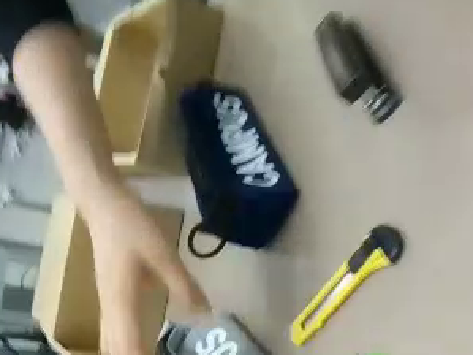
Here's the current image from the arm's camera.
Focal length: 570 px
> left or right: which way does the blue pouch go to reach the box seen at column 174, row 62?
Left.
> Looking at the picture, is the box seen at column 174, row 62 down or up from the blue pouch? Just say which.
Up.
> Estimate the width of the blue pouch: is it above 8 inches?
No.
